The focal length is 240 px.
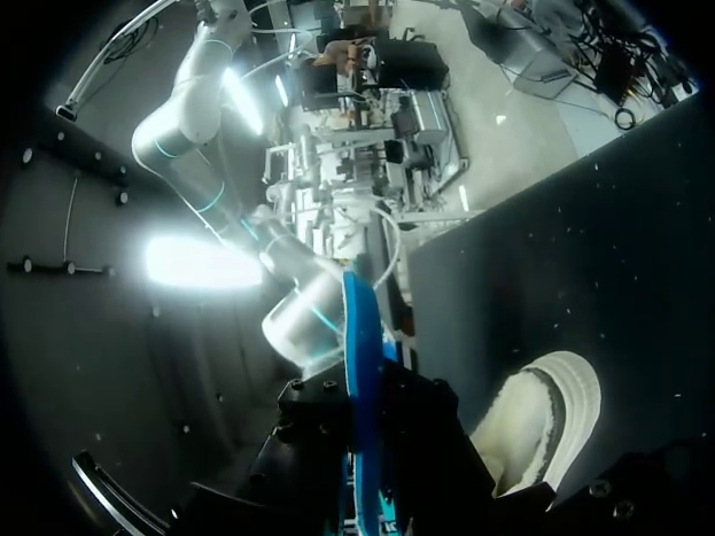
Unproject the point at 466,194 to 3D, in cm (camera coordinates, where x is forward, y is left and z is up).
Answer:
(159.9, -79.6, 54.5)

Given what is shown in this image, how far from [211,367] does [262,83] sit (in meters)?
6.031

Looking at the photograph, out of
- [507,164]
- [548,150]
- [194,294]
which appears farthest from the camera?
[194,294]

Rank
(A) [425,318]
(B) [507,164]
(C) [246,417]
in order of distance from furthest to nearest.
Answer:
(C) [246,417] > (B) [507,164] > (A) [425,318]

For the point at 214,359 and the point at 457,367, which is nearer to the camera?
the point at 457,367

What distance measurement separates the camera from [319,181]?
180.7 centimetres

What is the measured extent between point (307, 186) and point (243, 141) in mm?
4114

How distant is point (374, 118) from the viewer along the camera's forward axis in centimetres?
384.5

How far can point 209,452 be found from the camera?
7.162 feet

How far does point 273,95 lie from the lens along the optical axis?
15.450ft

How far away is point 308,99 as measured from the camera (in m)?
1.709

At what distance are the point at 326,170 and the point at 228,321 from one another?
2993 mm

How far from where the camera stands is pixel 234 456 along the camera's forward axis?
8.636ft

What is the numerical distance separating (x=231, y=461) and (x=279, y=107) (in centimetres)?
750.2

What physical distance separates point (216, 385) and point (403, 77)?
4.369m

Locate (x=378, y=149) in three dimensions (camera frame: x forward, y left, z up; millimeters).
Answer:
(3549, -317, 1892)

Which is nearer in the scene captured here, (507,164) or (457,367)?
(457,367)

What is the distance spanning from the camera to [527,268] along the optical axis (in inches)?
6.84

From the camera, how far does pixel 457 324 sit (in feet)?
1.146

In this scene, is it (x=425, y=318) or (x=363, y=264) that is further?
(x=363, y=264)

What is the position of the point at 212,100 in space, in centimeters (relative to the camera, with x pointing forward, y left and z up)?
(31.1, 27.3, 31.4)

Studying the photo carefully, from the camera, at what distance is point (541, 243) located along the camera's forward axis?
15.2cm

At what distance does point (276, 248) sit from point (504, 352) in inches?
17.76
